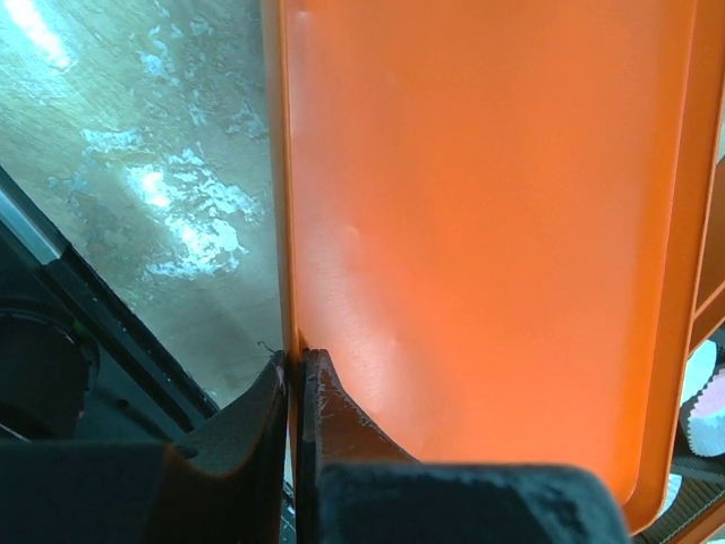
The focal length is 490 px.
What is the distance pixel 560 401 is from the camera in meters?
0.224

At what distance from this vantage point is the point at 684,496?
422mm

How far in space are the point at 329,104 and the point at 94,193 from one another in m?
0.119

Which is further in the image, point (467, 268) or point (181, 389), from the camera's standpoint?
point (181, 389)

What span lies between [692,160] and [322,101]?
0.166 m

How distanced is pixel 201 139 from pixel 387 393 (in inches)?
5.19

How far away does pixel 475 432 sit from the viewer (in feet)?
0.688

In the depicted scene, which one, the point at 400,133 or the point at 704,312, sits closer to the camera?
the point at 400,133

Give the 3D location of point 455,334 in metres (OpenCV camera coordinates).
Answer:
(0.036, 0.025, 0.194)

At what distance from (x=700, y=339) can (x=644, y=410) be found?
5.8cm

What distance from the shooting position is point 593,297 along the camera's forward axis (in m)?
0.216

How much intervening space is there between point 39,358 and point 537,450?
224mm

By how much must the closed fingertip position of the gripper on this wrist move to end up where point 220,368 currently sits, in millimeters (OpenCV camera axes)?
(-64, 28, 123)

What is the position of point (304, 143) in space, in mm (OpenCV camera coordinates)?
(-19, -40, 153)

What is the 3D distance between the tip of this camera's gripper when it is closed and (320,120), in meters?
0.074

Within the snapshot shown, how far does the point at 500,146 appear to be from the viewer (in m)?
0.181

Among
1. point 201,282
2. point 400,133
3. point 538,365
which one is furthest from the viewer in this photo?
point 201,282

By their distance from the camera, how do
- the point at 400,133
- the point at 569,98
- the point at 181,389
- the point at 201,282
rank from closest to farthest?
the point at 400,133
the point at 569,98
the point at 201,282
the point at 181,389

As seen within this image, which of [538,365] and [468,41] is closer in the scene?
[468,41]

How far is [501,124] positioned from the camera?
0.179 metres

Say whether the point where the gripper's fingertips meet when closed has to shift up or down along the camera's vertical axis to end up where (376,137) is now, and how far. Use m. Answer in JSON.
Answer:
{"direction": "up", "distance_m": 0.071}

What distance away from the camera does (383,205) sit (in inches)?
6.61

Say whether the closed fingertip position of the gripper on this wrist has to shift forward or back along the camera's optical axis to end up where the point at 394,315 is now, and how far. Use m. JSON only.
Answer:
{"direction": "forward", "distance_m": 0.033}

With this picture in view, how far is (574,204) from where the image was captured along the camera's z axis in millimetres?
200

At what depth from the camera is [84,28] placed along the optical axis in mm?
175

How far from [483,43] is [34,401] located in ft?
0.694

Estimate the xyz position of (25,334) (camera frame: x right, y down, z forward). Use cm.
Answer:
(-14.5, 2.7, 19.9)
